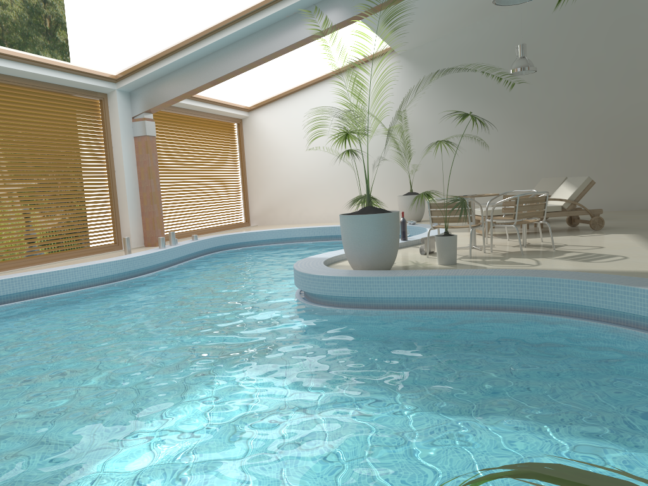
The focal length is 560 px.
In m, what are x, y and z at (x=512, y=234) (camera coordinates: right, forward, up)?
(3.06, 9.10, 0.14)

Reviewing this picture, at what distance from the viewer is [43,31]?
20.1 metres

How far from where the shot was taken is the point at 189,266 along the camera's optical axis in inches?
387

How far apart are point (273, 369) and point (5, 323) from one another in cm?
368

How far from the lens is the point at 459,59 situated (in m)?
13.5

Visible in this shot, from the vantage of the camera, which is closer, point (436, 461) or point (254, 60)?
point (436, 461)

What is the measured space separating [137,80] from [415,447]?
973 cm

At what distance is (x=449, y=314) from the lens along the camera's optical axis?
505cm

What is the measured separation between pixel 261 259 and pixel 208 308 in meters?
4.05

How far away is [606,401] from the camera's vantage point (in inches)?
116

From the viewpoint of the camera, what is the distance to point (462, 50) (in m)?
13.5

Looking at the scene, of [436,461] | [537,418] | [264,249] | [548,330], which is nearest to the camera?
[436,461]

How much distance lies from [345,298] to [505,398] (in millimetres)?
2710

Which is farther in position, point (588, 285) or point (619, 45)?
point (619, 45)

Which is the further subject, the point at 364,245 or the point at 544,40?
the point at 544,40

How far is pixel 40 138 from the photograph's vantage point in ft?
31.2

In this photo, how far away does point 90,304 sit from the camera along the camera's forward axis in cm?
672

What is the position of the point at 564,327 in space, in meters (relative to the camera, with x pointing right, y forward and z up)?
(1.88, 4.39, -0.66)

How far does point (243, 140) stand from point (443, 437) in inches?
548

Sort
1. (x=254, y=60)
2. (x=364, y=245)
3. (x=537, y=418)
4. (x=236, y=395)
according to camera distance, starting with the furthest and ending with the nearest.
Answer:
(x=254, y=60)
(x=364, y=245)
(x=236, y=395)
(x=537, y=418)

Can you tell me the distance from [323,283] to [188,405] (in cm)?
258

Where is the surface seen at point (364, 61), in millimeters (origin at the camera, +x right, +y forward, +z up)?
(1033, 14198, 4603)

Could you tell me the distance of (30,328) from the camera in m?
5.63
